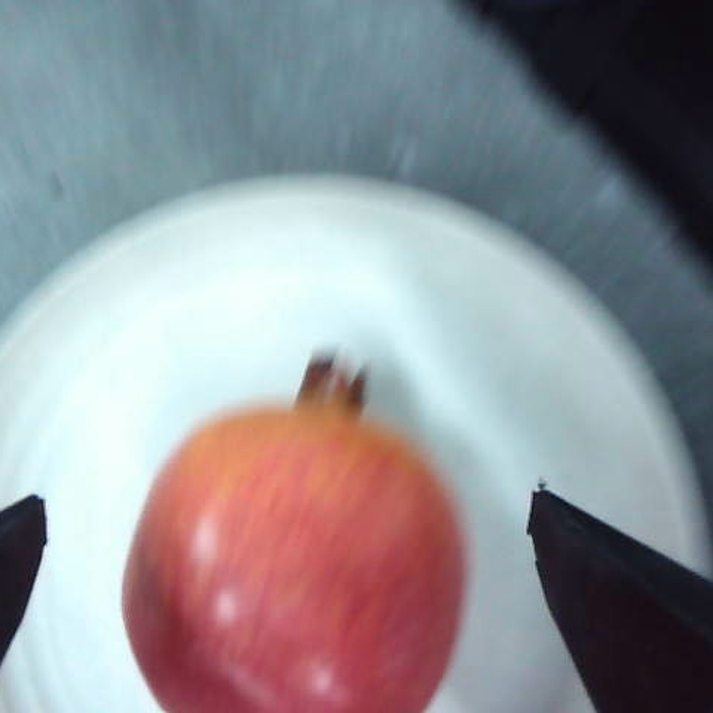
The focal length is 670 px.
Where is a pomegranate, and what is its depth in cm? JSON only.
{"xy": [294, 572], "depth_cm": 12.2}
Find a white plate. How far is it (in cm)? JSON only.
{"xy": [198, 308], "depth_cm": 21.6}
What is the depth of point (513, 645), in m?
0.18
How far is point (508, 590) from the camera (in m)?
0.18
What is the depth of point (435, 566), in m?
0.13
